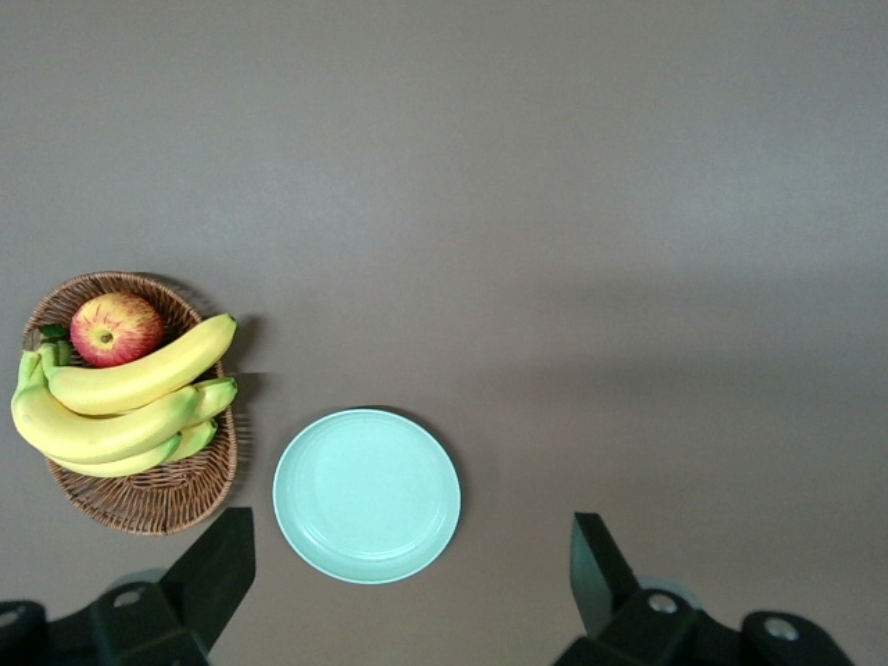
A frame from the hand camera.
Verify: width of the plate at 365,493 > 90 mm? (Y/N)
Y
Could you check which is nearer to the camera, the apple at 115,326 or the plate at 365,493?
the apple
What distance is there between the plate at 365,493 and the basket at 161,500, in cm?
~22.2 cm
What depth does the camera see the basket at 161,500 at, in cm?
~58.2 cm
